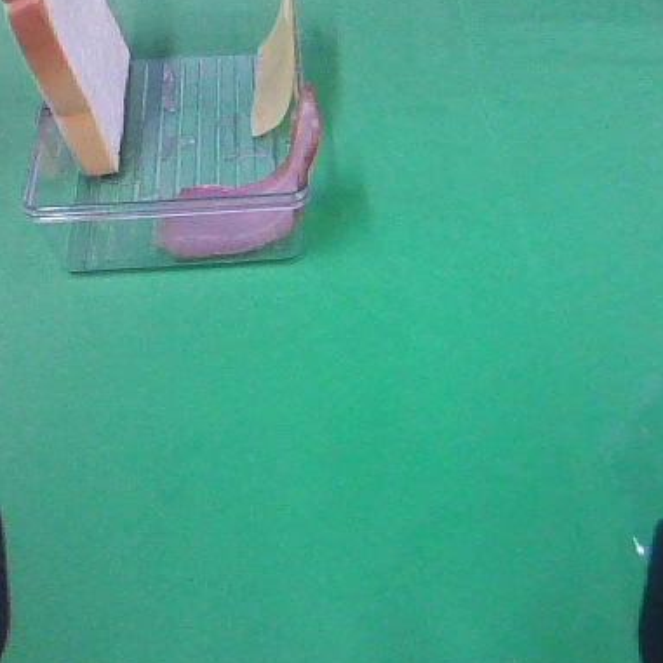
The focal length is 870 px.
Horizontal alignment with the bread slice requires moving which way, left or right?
left

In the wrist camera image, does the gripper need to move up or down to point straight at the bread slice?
up

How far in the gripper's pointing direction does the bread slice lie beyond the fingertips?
about 13.5 in

